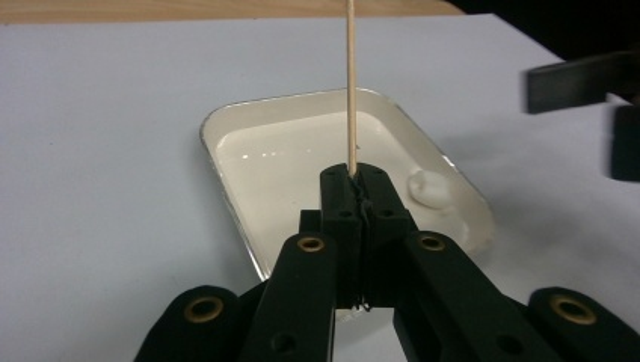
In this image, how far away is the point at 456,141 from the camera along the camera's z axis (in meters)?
0.277

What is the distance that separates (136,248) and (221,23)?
0.245 metres

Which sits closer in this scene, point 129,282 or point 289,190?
point 129,282

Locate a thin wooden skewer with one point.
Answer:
(350, 83)

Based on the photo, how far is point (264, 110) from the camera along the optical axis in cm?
22.8

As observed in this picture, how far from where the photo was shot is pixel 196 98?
24.1 cm

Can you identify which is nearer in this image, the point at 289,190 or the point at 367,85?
the point at 289,190

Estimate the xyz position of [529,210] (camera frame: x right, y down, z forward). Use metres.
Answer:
(0.155, 0.021, 0.241)

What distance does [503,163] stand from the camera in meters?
0.271

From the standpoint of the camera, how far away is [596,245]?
0.234m

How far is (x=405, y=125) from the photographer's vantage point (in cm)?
25.0

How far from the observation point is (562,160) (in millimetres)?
293

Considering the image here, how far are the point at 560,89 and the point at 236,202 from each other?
0.607 ft

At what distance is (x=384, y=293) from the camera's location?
0.261 ft

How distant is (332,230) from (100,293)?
0.128m

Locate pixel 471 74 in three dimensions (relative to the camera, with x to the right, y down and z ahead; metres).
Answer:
(0.169, -0.119, 0.363)

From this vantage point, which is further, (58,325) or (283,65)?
(283,65)

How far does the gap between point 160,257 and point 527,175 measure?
274 mm
